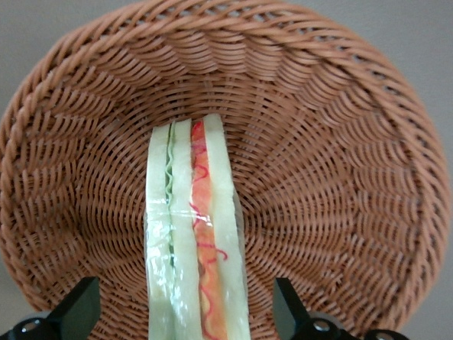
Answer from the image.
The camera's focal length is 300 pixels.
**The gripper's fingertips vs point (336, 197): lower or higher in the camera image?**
The gripper's fingertips are lower in the camera image.

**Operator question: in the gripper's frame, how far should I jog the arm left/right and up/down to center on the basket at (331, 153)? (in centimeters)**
It's 10 centimeters to the right and 7 centimeters up in the gripper's frame.

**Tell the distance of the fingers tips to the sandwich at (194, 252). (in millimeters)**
I'd put it at 23 millimeters.

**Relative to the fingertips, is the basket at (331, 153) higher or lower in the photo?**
The basket at (331, 153) is higher in the photo.

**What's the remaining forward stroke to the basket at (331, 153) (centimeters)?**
Close to 6 centimeters.

